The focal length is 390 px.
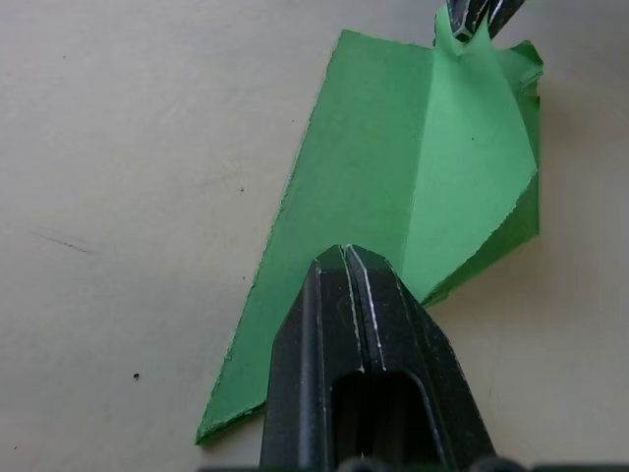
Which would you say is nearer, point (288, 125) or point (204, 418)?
point (204, 418)

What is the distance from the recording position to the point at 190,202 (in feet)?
0.352

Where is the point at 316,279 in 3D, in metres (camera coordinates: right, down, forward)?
(0.000, 0.009, 0.076)

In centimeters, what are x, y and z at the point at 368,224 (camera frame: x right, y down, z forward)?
(1.5, -0.3, 10.8)

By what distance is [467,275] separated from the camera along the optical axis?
3.94 inches

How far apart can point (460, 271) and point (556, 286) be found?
0.088ft

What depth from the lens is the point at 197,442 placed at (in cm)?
7.9

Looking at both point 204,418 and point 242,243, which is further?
point 242,243

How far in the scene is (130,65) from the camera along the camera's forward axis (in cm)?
13.3

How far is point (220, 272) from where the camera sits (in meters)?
0.099

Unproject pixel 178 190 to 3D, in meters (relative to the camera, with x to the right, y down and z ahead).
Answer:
(-0.038, -0.013, 0.109)

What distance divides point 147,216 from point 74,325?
3.2cm

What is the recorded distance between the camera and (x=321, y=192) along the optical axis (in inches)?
4.40

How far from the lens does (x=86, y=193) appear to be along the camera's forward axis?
10.7 cm

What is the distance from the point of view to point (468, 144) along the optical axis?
4.49 inches

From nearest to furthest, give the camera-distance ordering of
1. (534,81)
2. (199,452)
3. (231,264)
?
(199,452) < (231,264) < (534,81)

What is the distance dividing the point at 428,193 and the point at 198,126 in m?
0.073

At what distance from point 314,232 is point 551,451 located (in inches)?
2.90

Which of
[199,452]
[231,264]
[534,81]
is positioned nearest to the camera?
[199,452]

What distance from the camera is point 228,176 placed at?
4.42 inches

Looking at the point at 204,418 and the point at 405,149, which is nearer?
the point at 204,418

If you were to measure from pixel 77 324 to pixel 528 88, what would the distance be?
6.21 inches

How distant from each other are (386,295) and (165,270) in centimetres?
5.8
